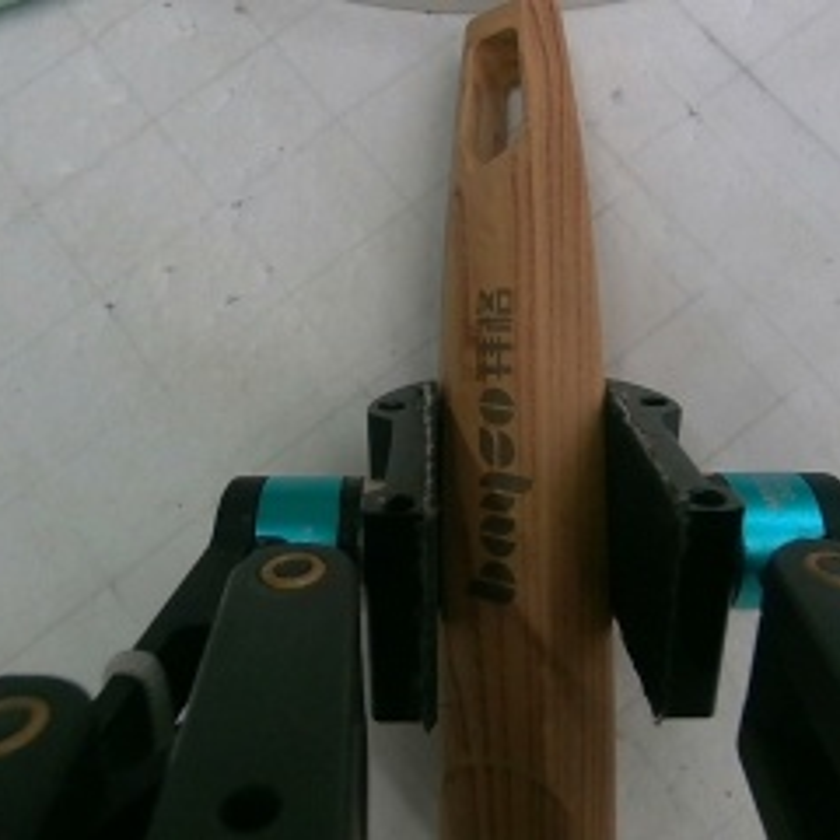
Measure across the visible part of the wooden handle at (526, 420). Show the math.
True span ≈ 1.7 cm
Edges: (446, 420), (600, 420)
Span in pixels = 600 - 446 = 154 px
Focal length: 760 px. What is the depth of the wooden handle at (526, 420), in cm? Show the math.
Distance = focal length * true span / span in pixels = 760 * 1.7 / 154 = 8.4 cm
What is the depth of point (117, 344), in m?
0.118
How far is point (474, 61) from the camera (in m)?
0.100
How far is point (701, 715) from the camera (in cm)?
7.6
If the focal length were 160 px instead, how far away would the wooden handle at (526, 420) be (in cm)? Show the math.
Distance = focal length * true span / span in pixels = 160 * 1.7 / 154 = 1.8 cm
